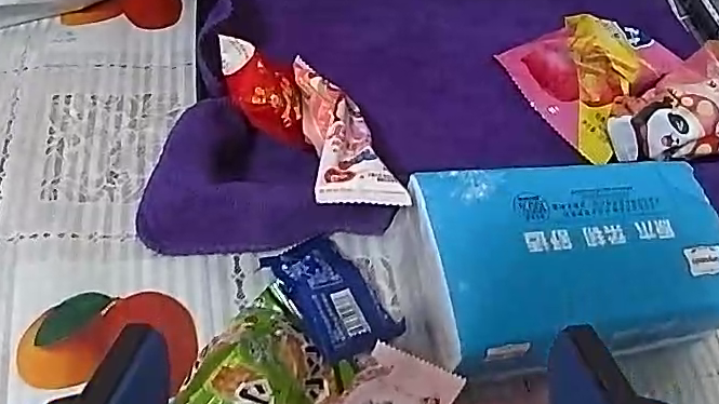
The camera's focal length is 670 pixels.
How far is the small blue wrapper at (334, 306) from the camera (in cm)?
29.1
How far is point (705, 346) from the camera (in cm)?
31.3
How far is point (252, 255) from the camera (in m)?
0.311
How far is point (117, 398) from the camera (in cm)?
8.9
